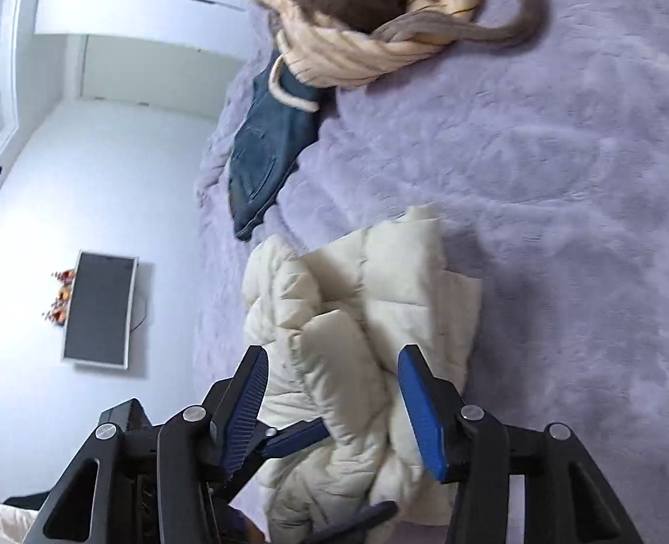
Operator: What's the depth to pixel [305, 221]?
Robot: Somewhere near 46.9 centimeters.
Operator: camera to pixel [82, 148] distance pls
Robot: Roughly 179.3 centimeters.
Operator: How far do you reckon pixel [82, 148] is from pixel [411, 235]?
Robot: Best guess: 281.4 centimeters.
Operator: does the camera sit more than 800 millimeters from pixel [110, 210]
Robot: Yes
